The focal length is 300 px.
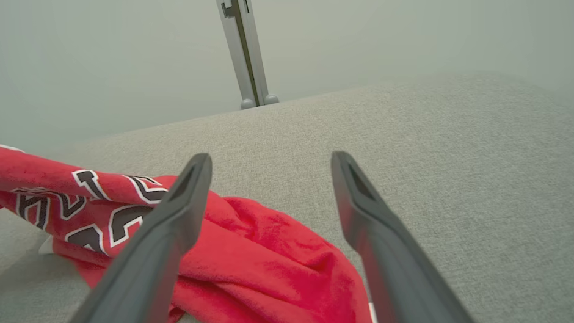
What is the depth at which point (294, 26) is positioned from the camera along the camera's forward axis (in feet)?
2.489

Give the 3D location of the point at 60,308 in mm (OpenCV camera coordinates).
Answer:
(-178, 117, 228)

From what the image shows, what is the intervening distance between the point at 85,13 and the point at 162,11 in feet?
0.656

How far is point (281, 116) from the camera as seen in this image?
44.3cm

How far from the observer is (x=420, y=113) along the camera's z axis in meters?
0.384

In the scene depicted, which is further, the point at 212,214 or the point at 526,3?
the point at 526,3

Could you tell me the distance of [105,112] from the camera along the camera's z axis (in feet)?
2.782

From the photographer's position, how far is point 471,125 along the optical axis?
34.9cm

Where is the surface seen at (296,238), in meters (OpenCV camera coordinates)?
(0.007, 0.057, 0.230)

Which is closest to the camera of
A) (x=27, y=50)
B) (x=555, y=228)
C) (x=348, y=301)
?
(x=348, y=301)

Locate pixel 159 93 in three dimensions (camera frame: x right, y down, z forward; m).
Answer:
(-0.368, -0.196, 0.831)

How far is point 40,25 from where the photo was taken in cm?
69.9

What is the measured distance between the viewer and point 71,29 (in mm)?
714

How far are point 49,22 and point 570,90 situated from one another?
1.464m

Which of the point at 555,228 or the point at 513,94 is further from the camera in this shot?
the point at 513,94

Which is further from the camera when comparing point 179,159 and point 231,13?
point 231,13

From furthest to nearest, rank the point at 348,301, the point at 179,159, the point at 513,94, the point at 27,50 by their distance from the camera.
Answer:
the point at 27,50 > the point at 513,94 > the point at 179,159 > the point at 348,301

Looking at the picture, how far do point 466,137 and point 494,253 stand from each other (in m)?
0.148

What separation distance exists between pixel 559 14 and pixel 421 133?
0.786 meters

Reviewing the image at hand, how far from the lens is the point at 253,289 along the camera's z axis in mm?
198

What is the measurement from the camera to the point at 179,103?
85.3 centimetres

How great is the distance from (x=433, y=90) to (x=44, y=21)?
3.005 feet

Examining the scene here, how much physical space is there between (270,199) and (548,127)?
30.2 centimetres
